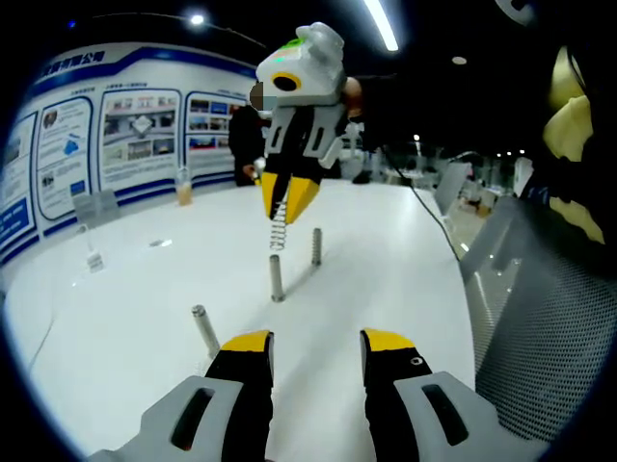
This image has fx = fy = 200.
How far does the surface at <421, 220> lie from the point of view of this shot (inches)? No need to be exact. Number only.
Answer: 23
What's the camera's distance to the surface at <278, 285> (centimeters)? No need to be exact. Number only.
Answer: 23
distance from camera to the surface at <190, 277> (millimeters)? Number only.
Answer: 267
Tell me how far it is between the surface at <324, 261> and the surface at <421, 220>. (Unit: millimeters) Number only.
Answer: 417
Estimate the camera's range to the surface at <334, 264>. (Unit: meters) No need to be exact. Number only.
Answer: 0.32
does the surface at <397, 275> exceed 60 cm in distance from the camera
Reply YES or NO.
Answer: NO
